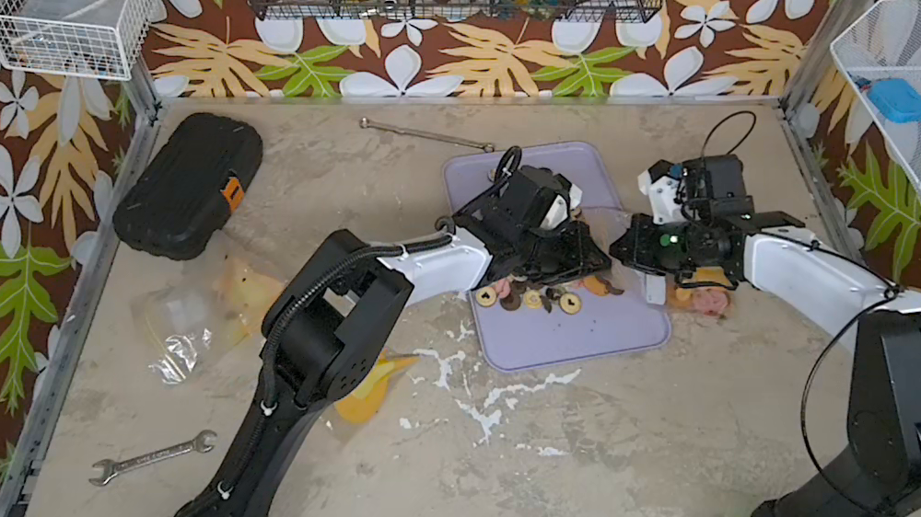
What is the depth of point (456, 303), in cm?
97.7
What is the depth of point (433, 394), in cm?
89.7
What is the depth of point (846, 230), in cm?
111.8
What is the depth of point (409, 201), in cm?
109.5
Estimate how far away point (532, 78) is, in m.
1.240
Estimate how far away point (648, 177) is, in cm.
89.7
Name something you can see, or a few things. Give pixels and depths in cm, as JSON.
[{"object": "ziploc bag with yellow cookies", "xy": [176, 327], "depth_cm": 95.3}, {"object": "black hard case", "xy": [196, 178], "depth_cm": 103.8}, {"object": "blue object in basket", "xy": [896, 99], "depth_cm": 86.5}]
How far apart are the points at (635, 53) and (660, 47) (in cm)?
4.3
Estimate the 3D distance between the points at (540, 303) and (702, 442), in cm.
26.9
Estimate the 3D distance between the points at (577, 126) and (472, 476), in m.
0.625
